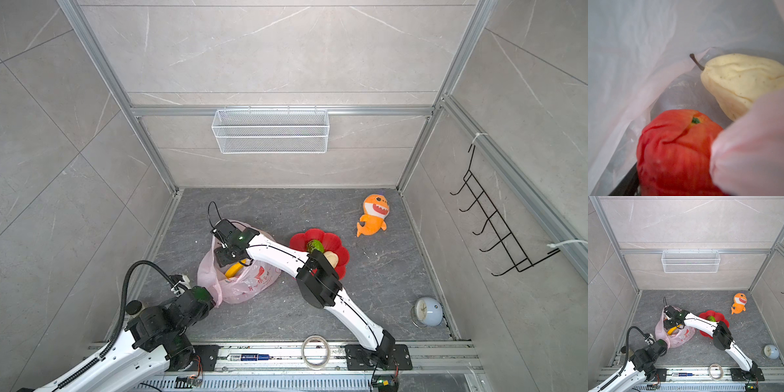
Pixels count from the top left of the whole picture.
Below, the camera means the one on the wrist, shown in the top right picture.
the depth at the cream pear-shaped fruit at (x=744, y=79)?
96 mm
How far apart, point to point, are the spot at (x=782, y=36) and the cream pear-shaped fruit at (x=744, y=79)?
91 mm
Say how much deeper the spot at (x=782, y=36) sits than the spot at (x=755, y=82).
38 mm
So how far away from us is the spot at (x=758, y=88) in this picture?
93 mm
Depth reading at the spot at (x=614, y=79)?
206 mm
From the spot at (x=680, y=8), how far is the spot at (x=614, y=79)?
163 mm
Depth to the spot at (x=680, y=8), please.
172 mm
